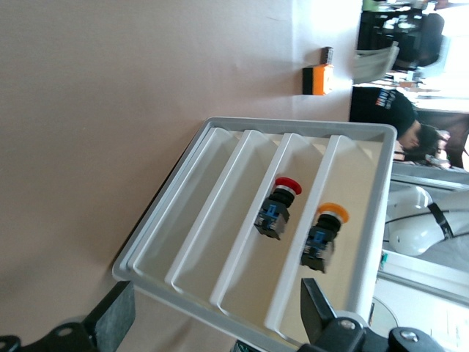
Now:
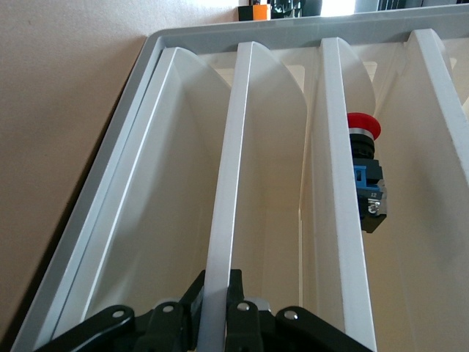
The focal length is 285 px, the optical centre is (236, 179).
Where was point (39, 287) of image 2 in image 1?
[138, 224]
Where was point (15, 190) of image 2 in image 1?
[136, 189]
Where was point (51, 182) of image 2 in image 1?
[148, 187]
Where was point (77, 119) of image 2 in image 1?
[162, 163]
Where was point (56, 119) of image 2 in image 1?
[154, 164]
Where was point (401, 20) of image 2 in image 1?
[327, 129]
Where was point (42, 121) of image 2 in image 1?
[149, 165]
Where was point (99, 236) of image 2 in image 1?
[161, 211]
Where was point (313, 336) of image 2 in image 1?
on the gripper
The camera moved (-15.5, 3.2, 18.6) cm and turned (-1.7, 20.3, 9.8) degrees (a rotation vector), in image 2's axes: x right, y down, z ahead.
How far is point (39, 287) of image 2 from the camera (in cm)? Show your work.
Same point in image 1: (138, 224)
Lens distortion: small
Without the rotation = (138, 224) rotated by (1.7, -20.3, -9.8) degrees = (16, 253)
Shift in y = 253 - 287 = -34 px
Pixels from centre = 253 - 179 = 74 px
Depth = (focal length * move down - pixels from centre * move ahead) / shift = (285 * 3.2 - 74 * 18.6) / (-34) = (912 - 1376.4) / (-34) = -464.4 / (-34) = 13.7 cm
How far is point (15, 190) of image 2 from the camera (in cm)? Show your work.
Same point in image 1: (136, 189)
Lens distortion: small
Without the rotation = (136, 189) rotated by (1.7, -20.3, -9.8) degrees = (4, 212)
Shift in y = 212 - 190 = 22 px
Pixels from centre = 212 - 179 = 33 px
Depth = (focal length * move down - pixels from centre * move ahead) / shift = (285 * 3.2 - 33 * 18.6) / 22 = (912 - 613.8) / 22 = 298.2 / 22 = 13.6 cm
